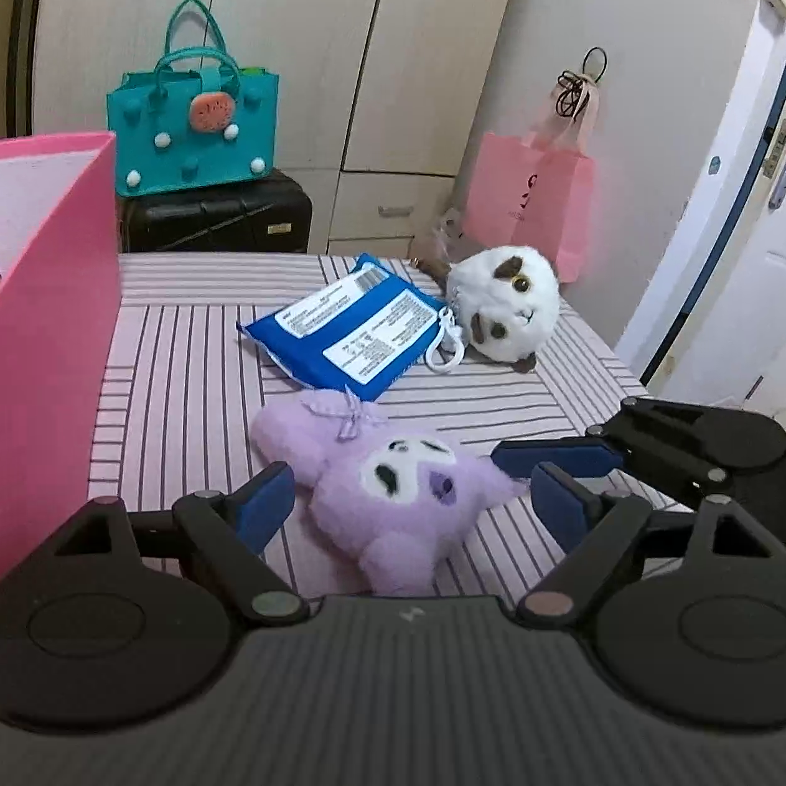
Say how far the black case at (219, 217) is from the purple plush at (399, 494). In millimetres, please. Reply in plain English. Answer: That's roughly 694mm.
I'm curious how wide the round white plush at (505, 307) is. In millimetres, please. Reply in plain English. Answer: About 67mm across.
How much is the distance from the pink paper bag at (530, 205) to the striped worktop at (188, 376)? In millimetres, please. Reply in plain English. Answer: My estimate is 803mm.
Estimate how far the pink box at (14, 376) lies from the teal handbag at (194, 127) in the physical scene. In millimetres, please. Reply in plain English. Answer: Somewhere around 675mm.
